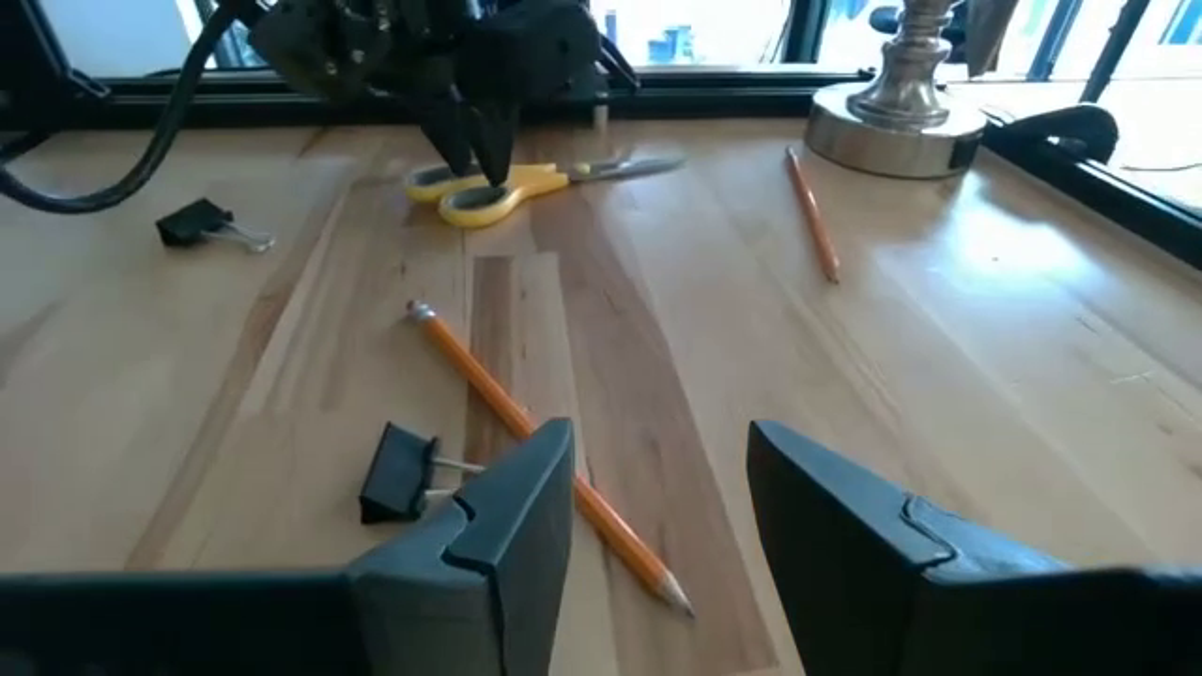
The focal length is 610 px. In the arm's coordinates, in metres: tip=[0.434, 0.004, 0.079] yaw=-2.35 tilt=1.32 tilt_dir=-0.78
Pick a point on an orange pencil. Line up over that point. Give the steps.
Orange pencil: at (493, 393)
Going straight down, the gripper lands: below the image
Offset right in the image ≈ -0.055 m
Offset up in the image ≈ 0.101 m
Image right, in the arm's axes = (cos(yaw), sin(yaw)) = (cos(-2.35), sin(-2.35)) = (-0.703, -0.711)
Image up, in the arm's axes = (-sin(yaw), cos(yaw)) = (0.711, -0.703)
Move = offset right × image right + offset up × image up = -0.055 × (-0.703, -0.711) + 0.101 × (0.711, -0.703) = (0.110, -0.032) m
New position = tip + move = (0.434, 0.004) + (0.110, -0.032) = (0.544, -0.028) m
Length of the move = √(0.110² + (-0.032)²) = 0.115 m
Lined up already (within 0.02 m)? 0.115 ≥ 0.02, so no
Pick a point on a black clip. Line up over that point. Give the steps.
Black clip: at (399, 476)
Going straight down, the gripper lands: below the image
Offset right in the image ≈ -0.078 m
Offset up in the image ≈ 0.056 m
Image right, in the arm's axes = (cos(yaw), sin(yaw)) = (cos(-2.35), sin(-2.35)) = (-0.703, -0.711)
Image up, in the arm's axes = (-sin(yaw), cos(yaw)) = (0.711, -0.703)
Move = offset right × image right + offset up × image up = -0.078 × (-0.703, -0.711) + 0.056 × (0.711, -0.703) = (0.095, 0.016) m
New position = tip + move = (0.434, 0.004) + (0.095, 0.016) = (0.529, 0.020) m
Length of the move = √(0.095² + 0.016²) = 0.096 m
Lined up already (within 0.02 m)? 0.096 ≥ 0.02, so no
